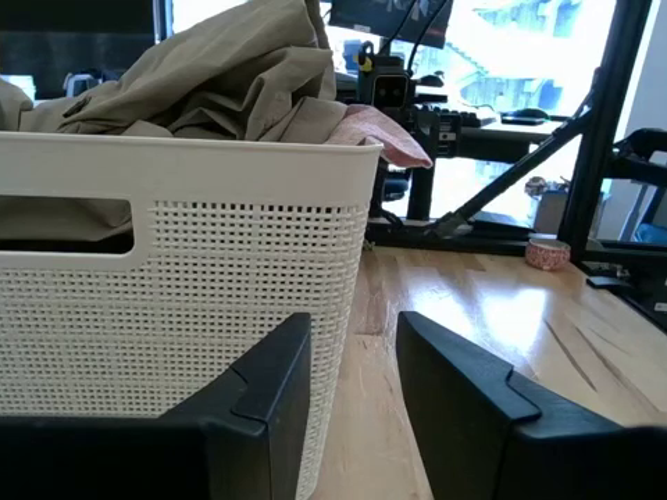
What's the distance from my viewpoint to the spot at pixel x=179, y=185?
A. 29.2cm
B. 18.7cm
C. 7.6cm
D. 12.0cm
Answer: B. 18.7cm
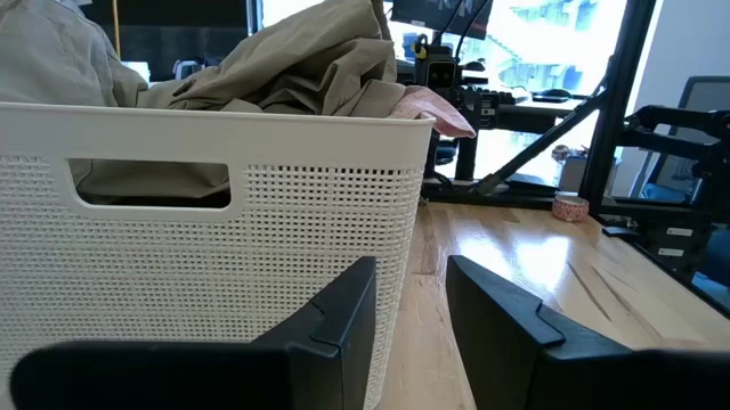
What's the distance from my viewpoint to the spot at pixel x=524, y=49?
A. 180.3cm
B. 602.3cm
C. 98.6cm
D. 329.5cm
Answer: D. 329.5cm
